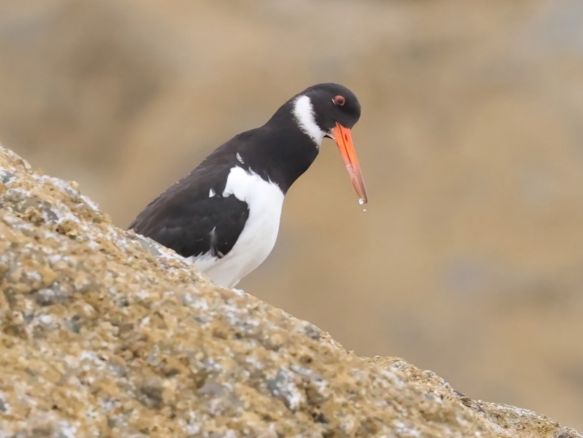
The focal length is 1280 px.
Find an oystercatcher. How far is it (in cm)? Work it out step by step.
Pixel: (252, 185)
Opposite edges: (173, 249), (353, 96)
Size in pixels = √((353 − 173)² + (249 − 96)²) = 236 px
Actual size ≈ 22.5 cm
Depth = focal length × actual size ÷ size in pixels = 1280 × 22.5 ÷ 236 = 122.0 cm
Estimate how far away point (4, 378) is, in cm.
70.0
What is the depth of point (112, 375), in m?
0.723
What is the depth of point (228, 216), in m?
1.187
